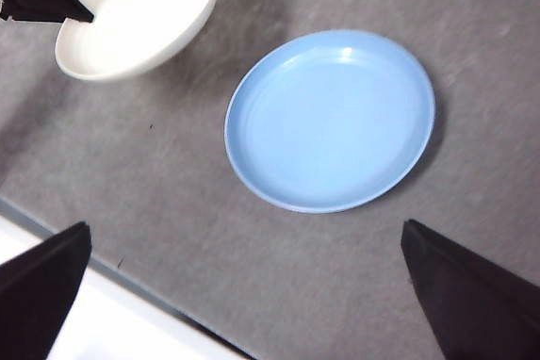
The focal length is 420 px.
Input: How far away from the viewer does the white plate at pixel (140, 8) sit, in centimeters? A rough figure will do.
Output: 48 centimeters
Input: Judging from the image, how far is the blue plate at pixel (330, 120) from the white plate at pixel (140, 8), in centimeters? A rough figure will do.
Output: 24 centimeters
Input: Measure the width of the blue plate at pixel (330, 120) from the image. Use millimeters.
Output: 198 millimeters
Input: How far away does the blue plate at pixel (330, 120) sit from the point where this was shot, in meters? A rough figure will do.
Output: 0.42 meters
